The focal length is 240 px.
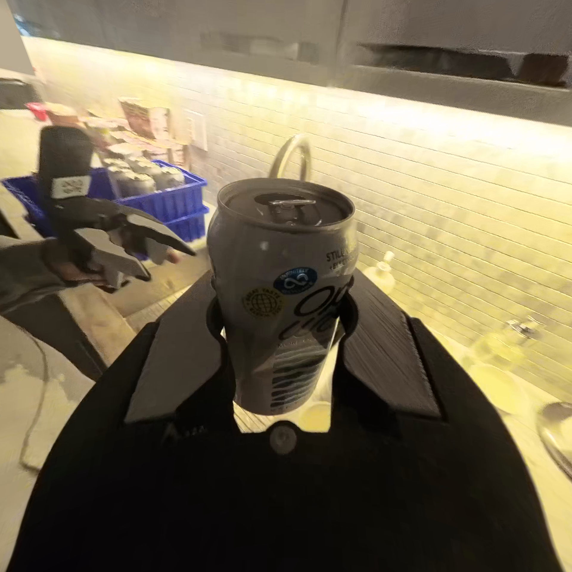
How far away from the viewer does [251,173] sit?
0.830 meters

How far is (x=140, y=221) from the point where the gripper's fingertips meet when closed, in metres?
0.260

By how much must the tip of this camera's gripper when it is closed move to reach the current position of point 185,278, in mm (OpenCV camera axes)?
(-363, -12, 712)

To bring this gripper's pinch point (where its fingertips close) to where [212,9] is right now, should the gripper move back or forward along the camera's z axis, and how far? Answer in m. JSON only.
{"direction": "forward", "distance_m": 0.208}

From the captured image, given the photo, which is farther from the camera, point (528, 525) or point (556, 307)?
point (556, 307)

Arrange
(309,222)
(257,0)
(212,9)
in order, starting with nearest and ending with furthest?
(309,222) → (257,0) → (212,9)

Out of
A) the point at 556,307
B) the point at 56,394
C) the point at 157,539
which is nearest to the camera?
the point at 157,539

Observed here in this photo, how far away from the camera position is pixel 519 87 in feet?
0.653

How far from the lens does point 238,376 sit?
0.119 m

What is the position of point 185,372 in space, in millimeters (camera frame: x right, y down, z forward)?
(-30, 25, 71)

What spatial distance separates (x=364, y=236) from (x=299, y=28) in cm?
46.0

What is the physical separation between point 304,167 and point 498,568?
0.648 metres

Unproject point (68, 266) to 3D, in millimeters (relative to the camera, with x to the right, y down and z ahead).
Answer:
(-282, -25, 311)

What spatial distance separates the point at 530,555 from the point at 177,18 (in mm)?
645

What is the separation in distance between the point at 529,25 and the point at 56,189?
462 millimetres

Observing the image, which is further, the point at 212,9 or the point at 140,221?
the point at 212,9

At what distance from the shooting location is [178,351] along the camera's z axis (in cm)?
7.7

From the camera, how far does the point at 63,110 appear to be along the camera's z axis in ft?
4.774

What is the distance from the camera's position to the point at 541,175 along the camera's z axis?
40.4cm

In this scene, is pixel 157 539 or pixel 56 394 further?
pixel 56 394

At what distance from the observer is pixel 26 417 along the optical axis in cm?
19.8

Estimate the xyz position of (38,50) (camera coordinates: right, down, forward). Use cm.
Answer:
(-159.6, -152.1, 154.8)

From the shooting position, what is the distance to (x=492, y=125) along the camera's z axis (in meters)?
0.416

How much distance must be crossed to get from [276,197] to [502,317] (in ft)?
2.173

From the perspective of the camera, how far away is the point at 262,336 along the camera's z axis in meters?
0.098

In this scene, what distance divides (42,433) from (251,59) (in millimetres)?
502

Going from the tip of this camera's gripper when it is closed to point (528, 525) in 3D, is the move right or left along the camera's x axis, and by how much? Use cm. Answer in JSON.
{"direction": "right", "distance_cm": 4.4}
